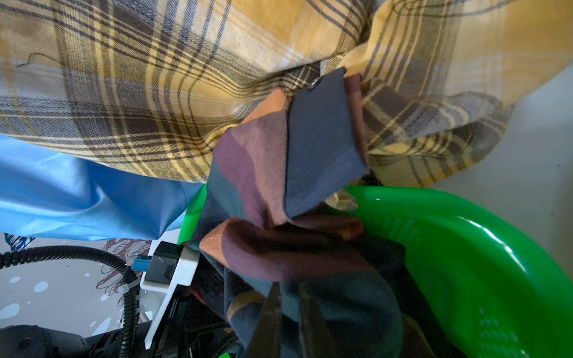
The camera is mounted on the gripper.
point 148,226 z distance from camera (cm): 25.3
more remote of point 283,11 and point 175,125: point 175,125
point 150,313 z-depth (cm): 21.9
